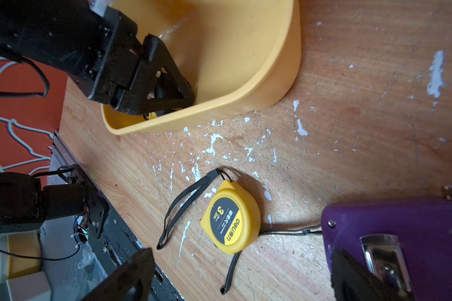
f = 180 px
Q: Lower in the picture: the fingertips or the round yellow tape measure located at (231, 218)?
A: The fingertips are lower in the picture.
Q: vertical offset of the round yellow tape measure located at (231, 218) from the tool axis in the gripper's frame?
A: Shift 0.032 meters down.
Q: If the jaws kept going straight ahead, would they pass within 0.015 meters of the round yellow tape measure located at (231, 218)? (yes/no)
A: No.
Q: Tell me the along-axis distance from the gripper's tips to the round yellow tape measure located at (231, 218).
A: That'd be 0.061 meters.
